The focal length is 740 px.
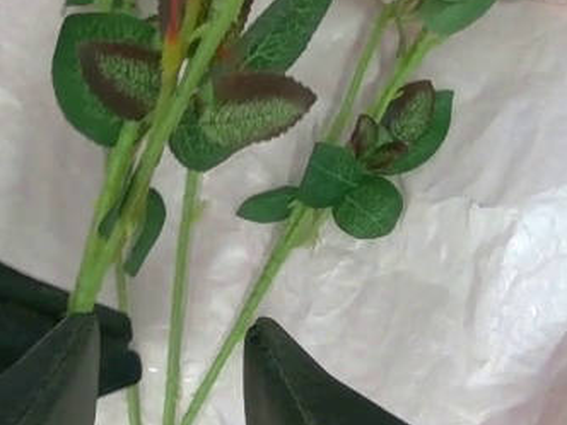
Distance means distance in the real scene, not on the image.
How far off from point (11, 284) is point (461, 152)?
23.5cm

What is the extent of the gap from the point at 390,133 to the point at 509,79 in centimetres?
6.3

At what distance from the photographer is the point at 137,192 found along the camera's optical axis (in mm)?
187

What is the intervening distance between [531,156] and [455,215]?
0.043 meters

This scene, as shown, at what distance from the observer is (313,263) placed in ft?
1.206

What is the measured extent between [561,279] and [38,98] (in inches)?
10.67

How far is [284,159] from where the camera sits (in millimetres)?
374

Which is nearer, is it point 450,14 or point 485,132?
point 450,14

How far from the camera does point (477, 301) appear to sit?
0.357 m

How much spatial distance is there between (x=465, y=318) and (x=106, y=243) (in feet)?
0.696

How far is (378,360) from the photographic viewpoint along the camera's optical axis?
1.178 ft

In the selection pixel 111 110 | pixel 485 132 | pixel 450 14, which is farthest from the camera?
pixel 485 132

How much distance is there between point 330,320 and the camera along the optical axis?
36.5cm

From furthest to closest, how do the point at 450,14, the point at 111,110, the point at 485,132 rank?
the point at 485,132, the point at 450,14, the point at 111,110

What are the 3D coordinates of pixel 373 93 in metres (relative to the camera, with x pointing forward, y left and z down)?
(0.375, -0.042, -0.058)

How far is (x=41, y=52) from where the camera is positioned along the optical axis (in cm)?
38.5

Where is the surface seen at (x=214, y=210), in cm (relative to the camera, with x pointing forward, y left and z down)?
(37.3, 3.6, -0.1)

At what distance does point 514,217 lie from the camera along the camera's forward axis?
0.354m

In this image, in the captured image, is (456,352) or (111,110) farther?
(456,352)

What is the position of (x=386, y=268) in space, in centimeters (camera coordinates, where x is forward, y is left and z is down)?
(36.5, -4.8, 2.8)

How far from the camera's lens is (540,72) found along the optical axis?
14.48 inches

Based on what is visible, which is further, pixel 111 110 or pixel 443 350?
pixel 443 350

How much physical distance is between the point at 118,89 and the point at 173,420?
0.767 ft
